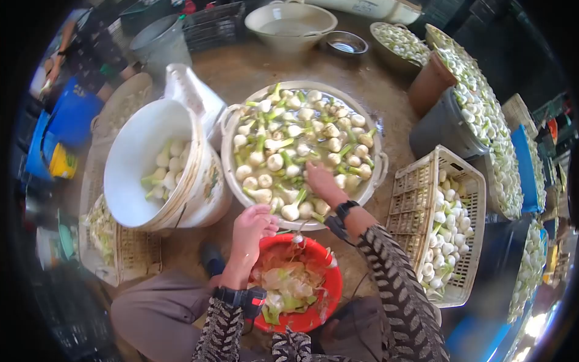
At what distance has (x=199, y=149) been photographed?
35.1 cm

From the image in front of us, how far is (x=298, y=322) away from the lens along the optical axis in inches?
16.22

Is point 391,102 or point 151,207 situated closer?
point 151,207

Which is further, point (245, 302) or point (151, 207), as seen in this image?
point (151, 207)

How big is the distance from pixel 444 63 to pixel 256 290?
107.0 cm

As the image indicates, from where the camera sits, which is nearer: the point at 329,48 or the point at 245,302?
the point at 245,302

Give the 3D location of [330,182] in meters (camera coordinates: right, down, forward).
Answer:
(0.110, 0.002, 0.495)

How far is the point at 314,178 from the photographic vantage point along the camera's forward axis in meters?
0.529

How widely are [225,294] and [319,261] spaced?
316 mm

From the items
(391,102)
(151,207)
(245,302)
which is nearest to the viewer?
(245,302)

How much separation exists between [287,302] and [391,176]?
660 mm

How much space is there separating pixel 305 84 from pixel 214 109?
33.6 centimetres

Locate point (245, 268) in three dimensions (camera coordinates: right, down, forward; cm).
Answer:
(-8.2, 16.0, 31.1)

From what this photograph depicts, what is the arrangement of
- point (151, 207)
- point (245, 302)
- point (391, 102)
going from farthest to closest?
point (391, 102) > point (151, 207) > point (245, 302)

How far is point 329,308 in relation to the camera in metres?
0.397

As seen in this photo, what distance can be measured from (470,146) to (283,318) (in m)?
0.892

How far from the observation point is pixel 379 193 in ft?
2.367

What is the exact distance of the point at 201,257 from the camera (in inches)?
23.43

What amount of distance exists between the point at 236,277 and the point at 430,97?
0.974 metres

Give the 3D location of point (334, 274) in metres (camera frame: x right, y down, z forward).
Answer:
(0.116, 0.241, 0.431)

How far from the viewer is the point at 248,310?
11.32 inches

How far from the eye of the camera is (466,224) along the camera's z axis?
459 mm

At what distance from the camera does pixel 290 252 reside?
541 millimetres
